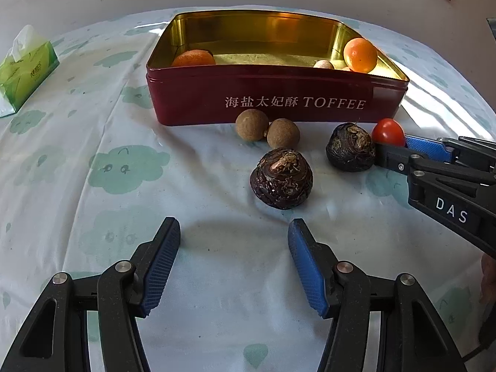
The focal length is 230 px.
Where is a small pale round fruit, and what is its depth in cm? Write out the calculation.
Location: (251, 123)
Endpoints: (235, 124), (268, 124)
Size in pixels = 268 - 235 = 33 px
Real size ≈ 2.3 cm
Distance from the camera = focal length * real size / size in pixels = 230 * 2.3 / 33 = 16.0 cm
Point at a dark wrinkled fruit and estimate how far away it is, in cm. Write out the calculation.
Location: (282, 176)
Endpoints: (266, 204), (300, 154)
Size in pixels = sqrt((300 - 266)^2 + (204 - 154)^2) = 60 px
Real size ≈ 3.5 cm
Distance from the camera = focal length * real size / size in pixels = 230 * 3.5 / 60 = 13.4 cm
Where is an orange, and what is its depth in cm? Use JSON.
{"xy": [360, 54], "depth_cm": 16.6}
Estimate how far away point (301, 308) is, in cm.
9.5
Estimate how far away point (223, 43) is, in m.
0.283
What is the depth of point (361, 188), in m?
0.143
